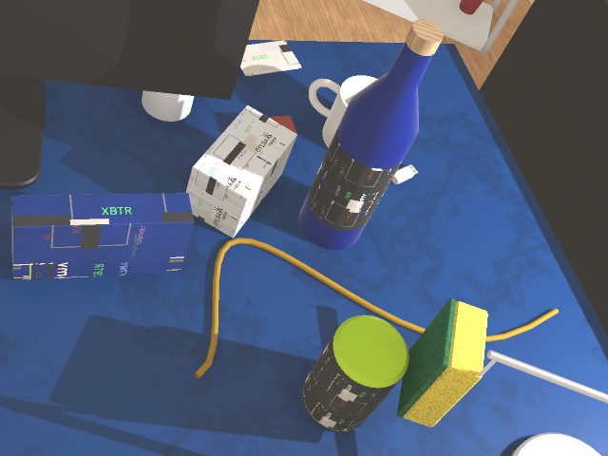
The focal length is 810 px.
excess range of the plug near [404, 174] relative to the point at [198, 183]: 15.5 cm
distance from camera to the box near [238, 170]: 87.3 cm
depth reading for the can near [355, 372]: 72.5 cm
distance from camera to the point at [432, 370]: 70.0 cm
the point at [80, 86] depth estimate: 97.9 cm
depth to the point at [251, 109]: 93.0 cm
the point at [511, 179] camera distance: 109.5 cm
